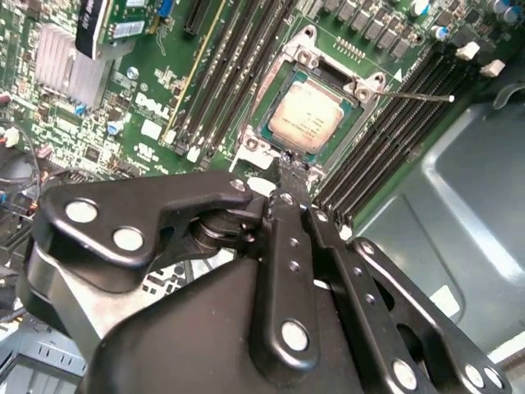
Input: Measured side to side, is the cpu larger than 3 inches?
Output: no
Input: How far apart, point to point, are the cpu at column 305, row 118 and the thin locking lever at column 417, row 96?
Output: about 3 inches
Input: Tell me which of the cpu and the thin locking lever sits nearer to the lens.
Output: the thin locking lever
